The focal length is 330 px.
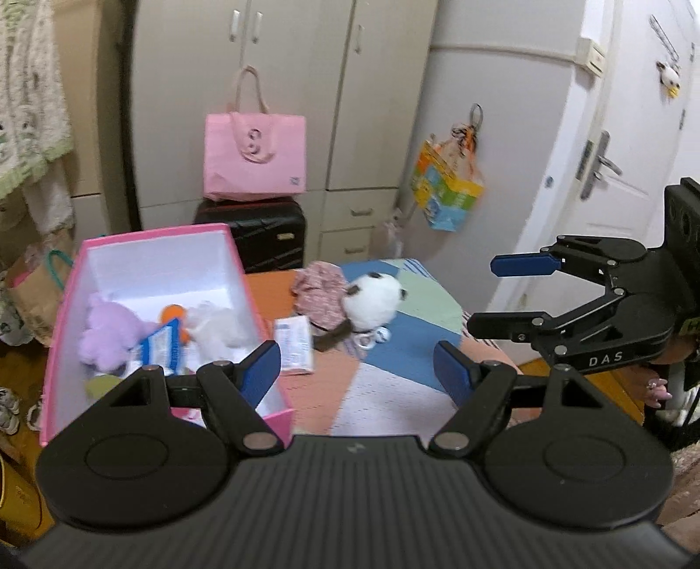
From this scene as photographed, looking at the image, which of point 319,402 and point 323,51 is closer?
point 319,402

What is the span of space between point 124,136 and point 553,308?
5.430 ft

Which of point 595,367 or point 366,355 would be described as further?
point 366,355

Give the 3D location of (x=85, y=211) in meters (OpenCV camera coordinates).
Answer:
(-0.997, -0.221, 0.895)

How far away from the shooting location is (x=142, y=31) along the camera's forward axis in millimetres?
597

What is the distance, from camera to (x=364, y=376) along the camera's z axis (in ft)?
1.24

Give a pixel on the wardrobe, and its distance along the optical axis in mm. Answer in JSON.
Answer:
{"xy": [306, 87], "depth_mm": 945}

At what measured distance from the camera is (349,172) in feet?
4.00

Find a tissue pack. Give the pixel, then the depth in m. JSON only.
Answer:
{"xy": [295, 345], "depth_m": 0.366}

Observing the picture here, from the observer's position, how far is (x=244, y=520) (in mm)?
37

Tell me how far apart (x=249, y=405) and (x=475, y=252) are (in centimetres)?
102.9

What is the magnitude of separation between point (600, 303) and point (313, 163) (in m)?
1.10

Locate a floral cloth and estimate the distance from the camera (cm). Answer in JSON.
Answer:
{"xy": [319, 289], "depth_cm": 44.8}

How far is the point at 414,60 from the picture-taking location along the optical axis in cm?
103.6

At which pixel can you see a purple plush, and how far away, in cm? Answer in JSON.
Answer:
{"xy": [111, 332], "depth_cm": 29.3}

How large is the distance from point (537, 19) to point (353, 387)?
1014 millimetres

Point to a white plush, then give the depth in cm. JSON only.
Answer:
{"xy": [218, 328], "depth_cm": 34.7}

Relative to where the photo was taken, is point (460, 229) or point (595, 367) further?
point (460, 229)

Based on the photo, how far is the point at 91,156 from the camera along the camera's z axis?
31.83 inches

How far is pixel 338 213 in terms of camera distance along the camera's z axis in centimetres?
130.8

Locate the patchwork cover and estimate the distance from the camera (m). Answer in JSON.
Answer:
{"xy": [393, 394], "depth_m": 0.363}

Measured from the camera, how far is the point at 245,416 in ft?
0.22

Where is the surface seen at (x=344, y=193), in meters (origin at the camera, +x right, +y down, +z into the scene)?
(-0.032, -0.304, 1.267)
